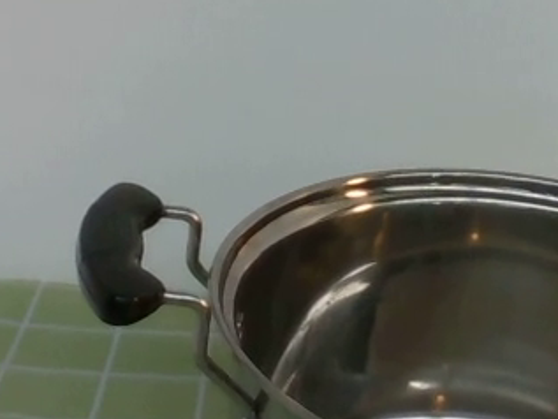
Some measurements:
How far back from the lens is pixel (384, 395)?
Somewhere near 0.482 m.

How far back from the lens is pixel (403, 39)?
Somewhere near 0.558 m.

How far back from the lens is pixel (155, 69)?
Somewhere near 0.572 m.

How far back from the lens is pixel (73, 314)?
Somewhere near 0.601 m.

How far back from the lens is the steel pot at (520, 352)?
Somewhere near 0.487 m.

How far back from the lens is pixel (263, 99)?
Somewhere near 0.577 m.

